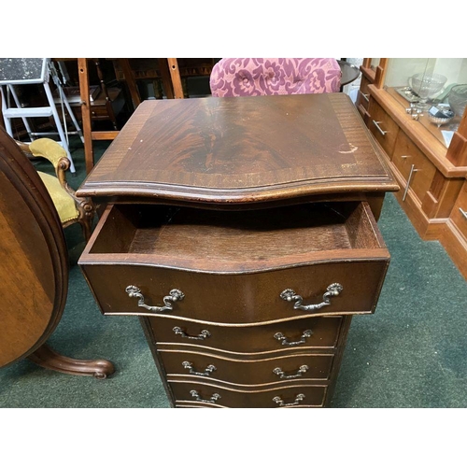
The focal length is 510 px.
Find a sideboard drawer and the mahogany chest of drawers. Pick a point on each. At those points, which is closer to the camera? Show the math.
Sideboard drawer: pixel (236, 261), depth ~ 74.4 cm
Mahogany chest of drawers: pixel (241, 243), depth ~ 89.8 cm
Depths: 74.4 < 89.8
Closer: sideboard drawer
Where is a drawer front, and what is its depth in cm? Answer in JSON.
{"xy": [240, 291], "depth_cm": 74.6}
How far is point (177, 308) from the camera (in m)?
0.797
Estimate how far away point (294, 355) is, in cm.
93.6
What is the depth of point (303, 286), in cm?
75.4
